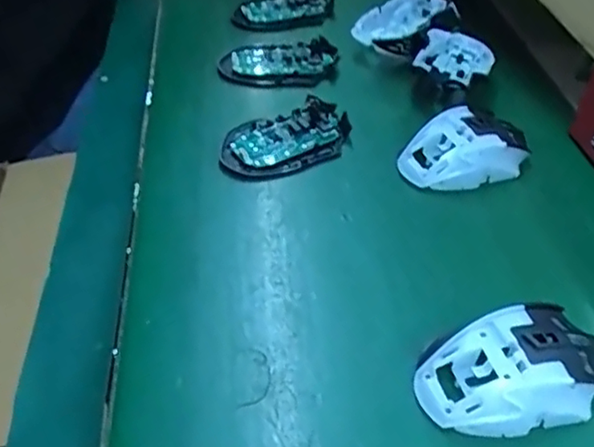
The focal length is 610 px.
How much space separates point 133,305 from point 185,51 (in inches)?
12.33

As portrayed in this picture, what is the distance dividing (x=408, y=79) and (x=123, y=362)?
38.8 cm

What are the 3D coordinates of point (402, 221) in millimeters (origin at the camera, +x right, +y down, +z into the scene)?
(81, -2, 470)

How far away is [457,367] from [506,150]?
0.213m

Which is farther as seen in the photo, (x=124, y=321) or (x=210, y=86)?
(x=210, y=86)

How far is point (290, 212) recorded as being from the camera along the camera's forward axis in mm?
463

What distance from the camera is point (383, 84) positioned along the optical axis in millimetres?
592

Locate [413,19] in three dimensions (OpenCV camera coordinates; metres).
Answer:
(0.123, -0.215, 0.645)

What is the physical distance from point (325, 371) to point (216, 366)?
6.5cm

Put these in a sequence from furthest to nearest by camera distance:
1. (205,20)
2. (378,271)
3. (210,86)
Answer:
(205,20) > (210,86) > (378,271)

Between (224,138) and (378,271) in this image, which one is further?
(224,138)

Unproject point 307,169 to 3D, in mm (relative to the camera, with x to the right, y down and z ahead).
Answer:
(8, -44, 495)

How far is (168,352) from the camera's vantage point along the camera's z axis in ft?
1.217

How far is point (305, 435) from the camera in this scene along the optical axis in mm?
338

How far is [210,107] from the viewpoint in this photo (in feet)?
1.812

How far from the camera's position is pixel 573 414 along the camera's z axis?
1.128 ft

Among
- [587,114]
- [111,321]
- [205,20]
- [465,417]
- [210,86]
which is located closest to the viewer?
[465,417]

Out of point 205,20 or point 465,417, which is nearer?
point 465,417

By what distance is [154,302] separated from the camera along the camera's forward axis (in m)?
0.403

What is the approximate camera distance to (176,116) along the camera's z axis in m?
0.542

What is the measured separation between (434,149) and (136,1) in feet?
1.236

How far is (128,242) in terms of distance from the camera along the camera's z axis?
0.435m

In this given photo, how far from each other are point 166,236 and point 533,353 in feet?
0.840
